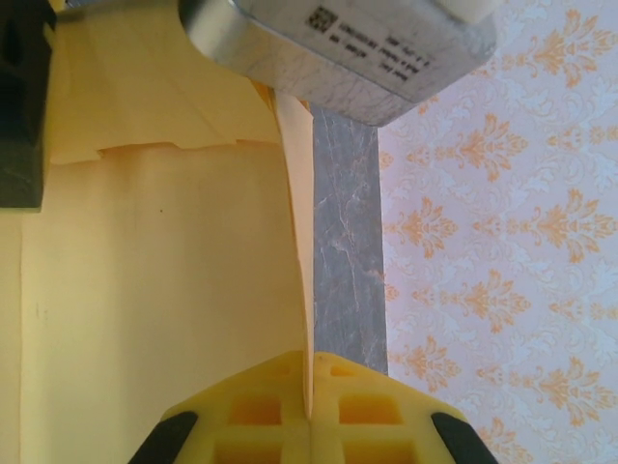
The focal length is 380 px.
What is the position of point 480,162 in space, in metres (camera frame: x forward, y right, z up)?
(0.347, 0.154, 0.061)

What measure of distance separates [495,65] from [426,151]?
0.09 meters

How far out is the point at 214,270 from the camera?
0.452ft

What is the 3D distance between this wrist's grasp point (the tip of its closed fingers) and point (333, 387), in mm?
22

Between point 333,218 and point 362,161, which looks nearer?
point 333,218

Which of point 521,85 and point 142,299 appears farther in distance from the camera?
point 521,85

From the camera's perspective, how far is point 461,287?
36.7 centimetres

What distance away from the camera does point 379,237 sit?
14.67 inches

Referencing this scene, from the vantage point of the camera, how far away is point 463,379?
0.37 meters

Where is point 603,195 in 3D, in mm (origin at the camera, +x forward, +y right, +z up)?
(294, 229, 26)

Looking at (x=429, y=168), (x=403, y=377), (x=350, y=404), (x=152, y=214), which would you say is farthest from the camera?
(x=403, y=377)

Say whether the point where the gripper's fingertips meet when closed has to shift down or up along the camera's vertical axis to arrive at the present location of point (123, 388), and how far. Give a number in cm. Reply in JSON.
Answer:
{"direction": "down", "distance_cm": 2.5}

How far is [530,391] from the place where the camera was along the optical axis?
13.36 inches

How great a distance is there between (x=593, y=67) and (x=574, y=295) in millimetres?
182

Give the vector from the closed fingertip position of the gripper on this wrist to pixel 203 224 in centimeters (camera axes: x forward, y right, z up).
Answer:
(4.4, -4.0, 3.7)

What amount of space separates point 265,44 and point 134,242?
111 mm

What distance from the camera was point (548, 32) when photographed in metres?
0.30

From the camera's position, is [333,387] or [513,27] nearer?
[333,387]

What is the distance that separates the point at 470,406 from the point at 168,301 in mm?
346

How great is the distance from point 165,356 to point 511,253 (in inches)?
12.13

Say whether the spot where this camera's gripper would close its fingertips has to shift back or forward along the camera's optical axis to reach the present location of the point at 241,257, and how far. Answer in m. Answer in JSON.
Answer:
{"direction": "forward", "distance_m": 0.044}

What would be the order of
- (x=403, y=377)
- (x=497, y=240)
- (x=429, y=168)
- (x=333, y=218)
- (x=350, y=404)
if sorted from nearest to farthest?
1. (x=350, y=404)
2. (x=333, y=218)
3. (x=497, y=240)
4. (x=429, y=168)
5. (x=403, y=377)

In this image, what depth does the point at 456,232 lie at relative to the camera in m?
0.36

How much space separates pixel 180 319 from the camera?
5.47 inches

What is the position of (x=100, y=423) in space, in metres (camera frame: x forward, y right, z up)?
(0.141, -0.080, -0.074)

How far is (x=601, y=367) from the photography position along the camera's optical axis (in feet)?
1.00

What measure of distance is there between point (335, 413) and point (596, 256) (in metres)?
0.33
